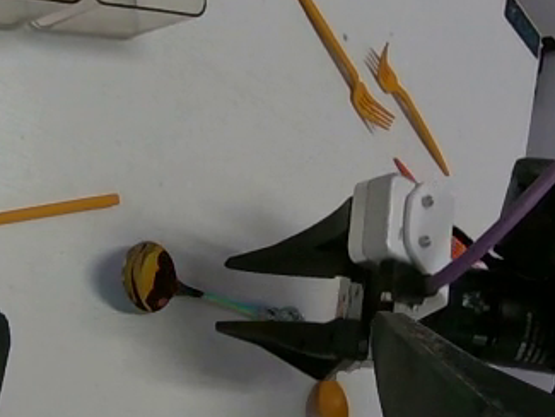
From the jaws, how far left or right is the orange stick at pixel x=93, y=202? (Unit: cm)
6.6 centimetres left
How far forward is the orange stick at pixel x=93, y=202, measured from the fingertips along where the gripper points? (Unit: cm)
19.0 centimetres
